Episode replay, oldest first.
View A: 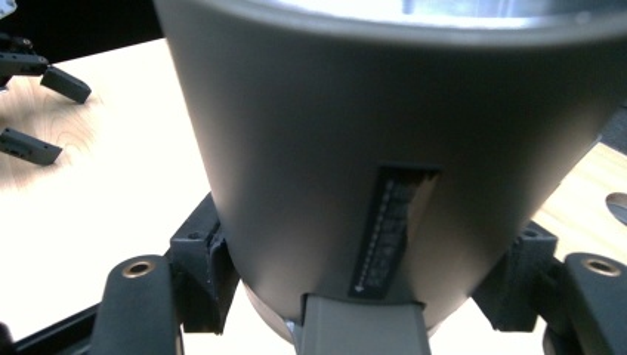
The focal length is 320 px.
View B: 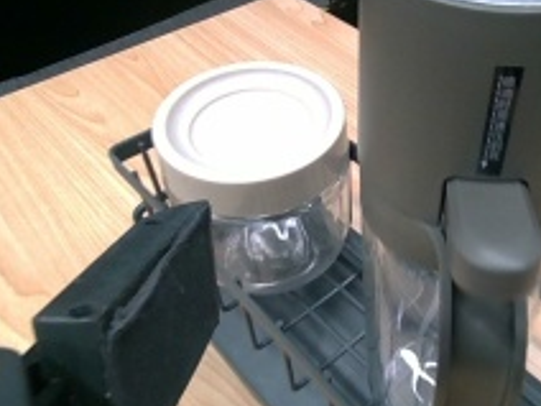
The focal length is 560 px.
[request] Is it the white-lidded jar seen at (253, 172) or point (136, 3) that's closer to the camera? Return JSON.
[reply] {"value": "white-lidded jar seen at (253, 172)"}
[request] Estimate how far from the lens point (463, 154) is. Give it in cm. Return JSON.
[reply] {"value_cm": 10.7}
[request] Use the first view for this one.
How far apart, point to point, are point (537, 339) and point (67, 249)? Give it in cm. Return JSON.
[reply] {"value_cm": 33.8}
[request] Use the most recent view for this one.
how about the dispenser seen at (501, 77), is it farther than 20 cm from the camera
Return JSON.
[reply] {"value": false}
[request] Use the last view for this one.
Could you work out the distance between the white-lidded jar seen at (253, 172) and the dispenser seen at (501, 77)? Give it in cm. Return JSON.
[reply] {"value_cm": 12.5}
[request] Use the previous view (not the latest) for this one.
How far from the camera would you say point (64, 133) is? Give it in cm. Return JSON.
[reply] {"value_cm": 31.8}
